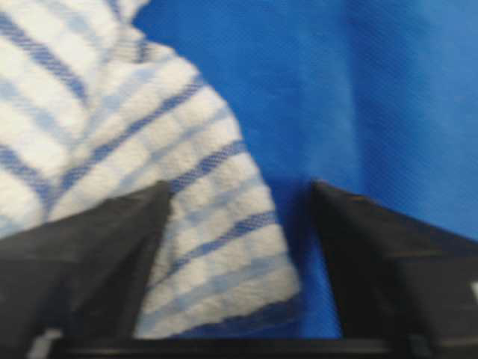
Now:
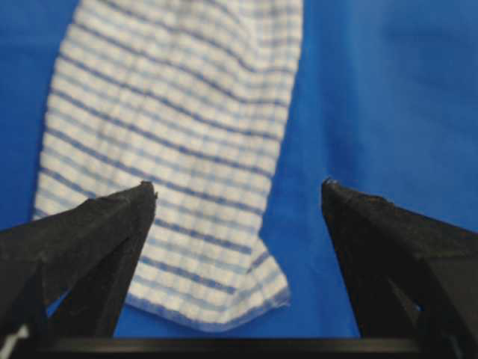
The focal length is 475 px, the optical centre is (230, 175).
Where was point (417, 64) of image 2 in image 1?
out of view
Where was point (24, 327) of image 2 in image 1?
on the gripper
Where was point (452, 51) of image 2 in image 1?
out of view
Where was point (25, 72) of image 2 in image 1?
out of view
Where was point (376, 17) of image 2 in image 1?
out of view
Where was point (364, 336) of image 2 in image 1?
on the gripper
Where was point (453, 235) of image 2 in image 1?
on the gripper
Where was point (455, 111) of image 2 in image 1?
out of view
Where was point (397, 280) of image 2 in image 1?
on the gripper
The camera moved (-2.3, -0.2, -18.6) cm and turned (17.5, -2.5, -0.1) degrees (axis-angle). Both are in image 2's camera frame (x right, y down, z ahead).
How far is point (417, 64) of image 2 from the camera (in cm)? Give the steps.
Match in image 1: out of view, so can't triangulate
Depth by eye ≈ 39.7 cm
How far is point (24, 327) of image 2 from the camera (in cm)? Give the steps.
Match in image 1: it moves with the camera, so can't triangulate
Depth by eye ≈ 8.9 cm
